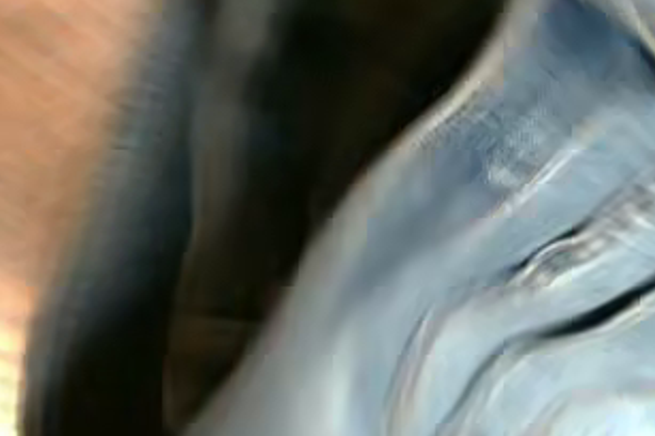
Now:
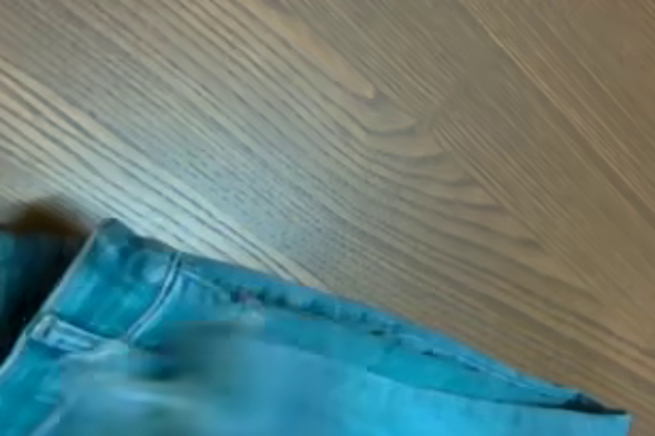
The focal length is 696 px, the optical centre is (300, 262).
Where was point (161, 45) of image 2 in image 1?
out of view
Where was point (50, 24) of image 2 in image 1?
out of view
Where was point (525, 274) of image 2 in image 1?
out of view
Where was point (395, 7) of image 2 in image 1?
out of view
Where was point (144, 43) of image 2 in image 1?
out of view
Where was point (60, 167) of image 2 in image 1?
out of view
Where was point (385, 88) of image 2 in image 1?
out of view
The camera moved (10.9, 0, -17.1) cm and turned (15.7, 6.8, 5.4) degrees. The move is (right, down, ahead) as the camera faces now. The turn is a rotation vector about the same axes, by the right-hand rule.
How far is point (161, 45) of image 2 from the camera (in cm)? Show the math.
Match in image 1: out of view, so can't triangulate
Estimated depth ~ 37.6 cm
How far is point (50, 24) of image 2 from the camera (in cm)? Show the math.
Match in image 1: out of view, so can't triangulate
Estimated depth ~ 34.8 cm
